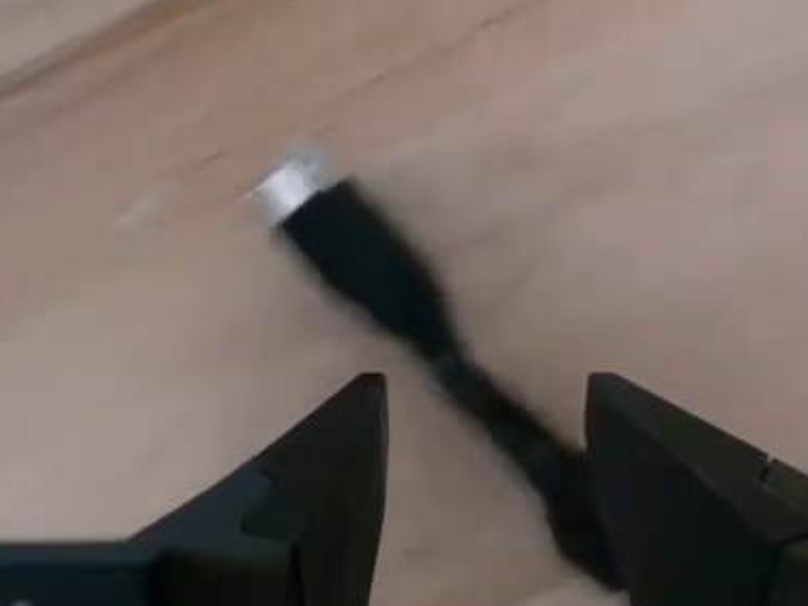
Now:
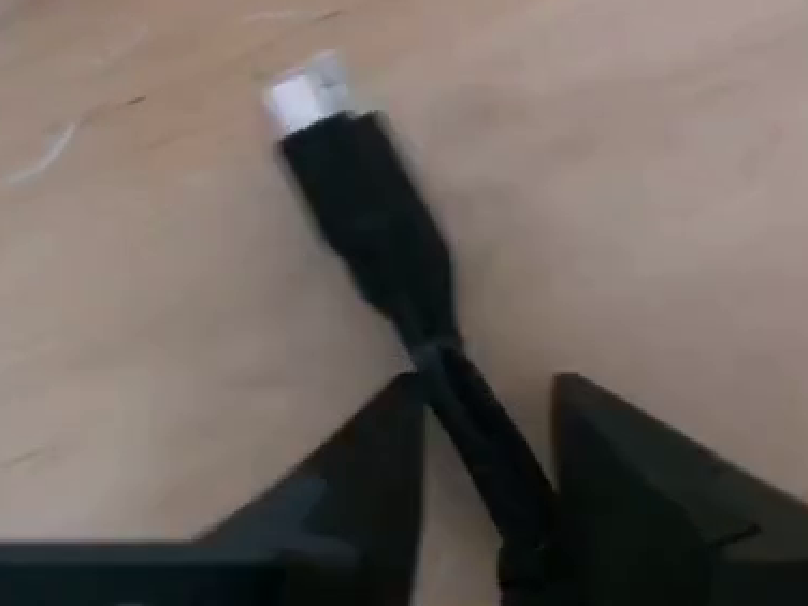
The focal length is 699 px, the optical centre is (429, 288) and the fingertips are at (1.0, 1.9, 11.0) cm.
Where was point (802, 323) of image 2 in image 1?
[789, 328]
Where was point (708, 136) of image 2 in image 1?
[705, 173]
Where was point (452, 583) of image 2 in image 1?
[504, 543]
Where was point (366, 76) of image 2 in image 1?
[403, 135]
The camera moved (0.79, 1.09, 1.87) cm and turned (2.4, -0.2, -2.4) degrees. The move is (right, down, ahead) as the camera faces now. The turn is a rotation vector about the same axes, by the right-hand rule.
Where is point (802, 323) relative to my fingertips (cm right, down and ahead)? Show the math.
Same point in image 1: (789, 328)
Lens distortion: small
Corrected for the turn = (789, 328) rotated by (-2.4, 0.2, 2.4) degrees = (791, 373)
Shift in y = 373 - 323 = 50 px
Pixels from centre = 373 - 288 = 85 px
Depth = (focal length * move down - pixels from centre * move ahead) / shift = (699 * 1.09 - 85 * 1.87) / 50 = (761.91 - 158.95) / 50 = 602.96 / 50 = 12.1 cm
Right of the camera = (x - centre x) * depth / focal length = (802 - 429) * 12.1 / 699 = 6.5 cm
Down from the camera = (y - centre y) * depth / focal length = (323 - 288) * 12.1 / 699 = 0.6 cm
From the fingertips = (right, down, depth) - fingertips = (6.5, 0.6, 12.1) - (1.0, 1.9, 11.0) = (5.5, -1.3, 1.1) cm
Between the fingers? no
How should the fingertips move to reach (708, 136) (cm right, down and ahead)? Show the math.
Same point in image 1: (705, 173)
Lens distortion: small
Corrected for the turn = (705, 173) rotated by (-2.4, 0.2, 2.4) degrees = (710, 214)
Shift in y = 214 - 136 = 78 px
Pixels from centre = 214 - 288 = -74 px
Depth = (focal length * move down - pixels from centre * move ahead) / shift = (699 * 1.09 - (-74) * 1.87) / 78 = (761.91 - (-138.38)) / 78 = 900.29 / 78 = 11.5 cm
Right of the camera = (x - centre x) * depth / focal length = (708 - 429) * 11.5 / 699 = 4.6 cm
Down from the camera = (y - centre y) * depth / focal length = (136 - 288) * 11.5 / 699 = -2.5 cm
From the fingertips = (right, down, depth) - fingertips = (4.6, -2.5, 11.5) - (1.0, 1.9, 11.0) = (3.6, -4.4, 0.5) cm
Between the fingers? no
